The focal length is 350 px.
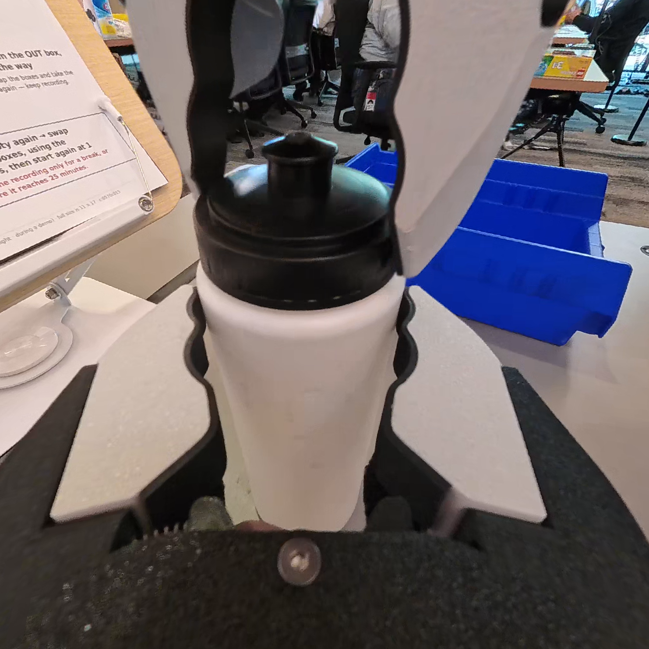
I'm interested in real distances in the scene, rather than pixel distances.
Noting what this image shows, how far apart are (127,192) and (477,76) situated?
11.34 inches

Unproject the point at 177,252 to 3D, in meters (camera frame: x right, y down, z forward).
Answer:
(-0.199, -0.097, 0.463)

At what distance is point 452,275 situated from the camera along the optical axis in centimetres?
34.9

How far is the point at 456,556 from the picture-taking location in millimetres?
51

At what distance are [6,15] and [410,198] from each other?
0.33 meters

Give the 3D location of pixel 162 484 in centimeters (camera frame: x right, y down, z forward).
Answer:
(-2.9, 2.8, 6.2)

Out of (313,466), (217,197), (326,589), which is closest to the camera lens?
(326,589)

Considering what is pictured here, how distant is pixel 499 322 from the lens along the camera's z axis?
0.36m

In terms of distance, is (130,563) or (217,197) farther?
(217,197)

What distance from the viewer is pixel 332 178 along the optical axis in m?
0.10

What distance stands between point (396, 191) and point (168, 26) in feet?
0.23

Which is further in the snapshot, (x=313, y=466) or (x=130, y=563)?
(x=313, y=466)

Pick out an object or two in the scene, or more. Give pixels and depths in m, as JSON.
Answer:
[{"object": "worktop", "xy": [635, 418], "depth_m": 0.295}, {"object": "single black lid", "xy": [294, 232], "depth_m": 0.085}]

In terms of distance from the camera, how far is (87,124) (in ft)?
0.85

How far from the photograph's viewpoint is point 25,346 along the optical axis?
12.46 inches

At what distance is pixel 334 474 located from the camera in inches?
5.90

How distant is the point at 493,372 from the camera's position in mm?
89

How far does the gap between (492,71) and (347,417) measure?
0.10 m
